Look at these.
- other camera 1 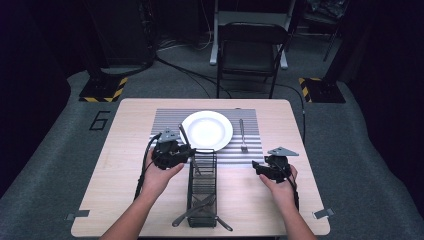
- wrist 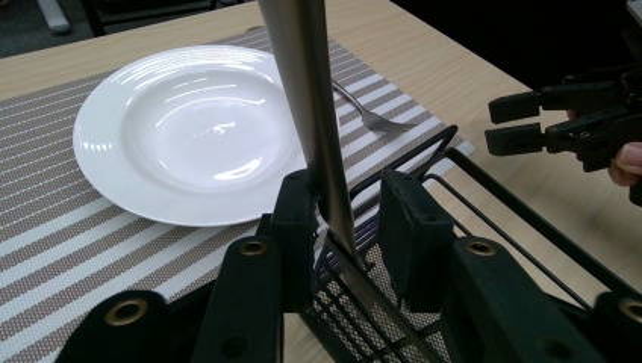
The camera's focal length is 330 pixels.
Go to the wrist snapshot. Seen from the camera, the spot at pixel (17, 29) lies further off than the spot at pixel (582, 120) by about 1076 mm.
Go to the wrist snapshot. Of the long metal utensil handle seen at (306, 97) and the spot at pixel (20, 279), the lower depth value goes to the long metal utensil handle seen at (306, 97).
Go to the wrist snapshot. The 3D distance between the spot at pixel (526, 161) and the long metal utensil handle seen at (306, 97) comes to 374 mm.
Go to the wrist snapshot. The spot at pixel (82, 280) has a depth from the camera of 218 mm.
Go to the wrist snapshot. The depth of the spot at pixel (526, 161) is 354 mm.
